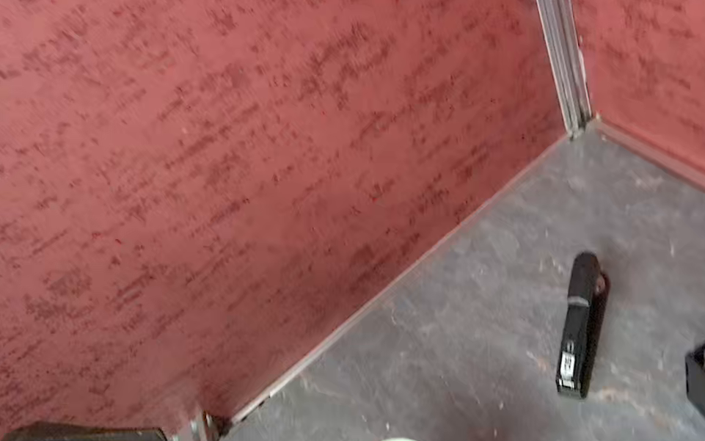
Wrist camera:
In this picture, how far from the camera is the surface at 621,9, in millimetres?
568 millimetres
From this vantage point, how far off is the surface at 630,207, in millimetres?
602 millimetres
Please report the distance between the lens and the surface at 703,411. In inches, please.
16.2 inches
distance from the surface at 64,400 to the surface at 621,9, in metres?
0.815 metres
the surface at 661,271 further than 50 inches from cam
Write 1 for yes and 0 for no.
0
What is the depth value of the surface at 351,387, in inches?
26.2 inches
